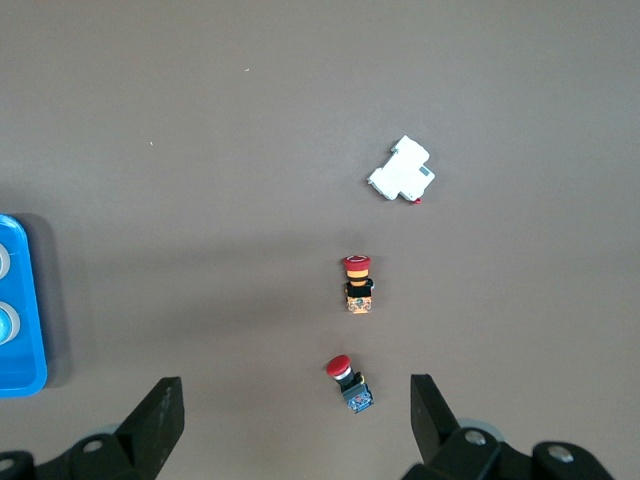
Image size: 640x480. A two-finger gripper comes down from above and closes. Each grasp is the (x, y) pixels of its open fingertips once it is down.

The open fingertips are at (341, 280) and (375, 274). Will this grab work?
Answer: Yes

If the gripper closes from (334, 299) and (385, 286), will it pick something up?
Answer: Yes

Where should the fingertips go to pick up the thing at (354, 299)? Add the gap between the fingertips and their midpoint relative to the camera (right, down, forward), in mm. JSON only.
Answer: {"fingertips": [[339, 284], [379, 281]], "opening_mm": 57, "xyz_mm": [52, 59, 554]}

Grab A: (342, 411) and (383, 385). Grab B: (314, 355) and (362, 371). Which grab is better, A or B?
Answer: A

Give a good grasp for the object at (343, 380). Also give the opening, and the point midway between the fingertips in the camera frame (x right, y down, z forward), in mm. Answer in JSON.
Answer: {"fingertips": [[334, 389], [367, 369]], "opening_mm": 58, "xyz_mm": [43, 205, 573]}

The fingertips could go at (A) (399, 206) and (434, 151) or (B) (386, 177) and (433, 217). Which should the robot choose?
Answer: A

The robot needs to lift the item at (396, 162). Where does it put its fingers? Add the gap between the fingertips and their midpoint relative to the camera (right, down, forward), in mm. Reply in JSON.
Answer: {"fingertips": [[396, 137], [407, 202]], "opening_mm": 90, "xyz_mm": [109, -98, 532]}

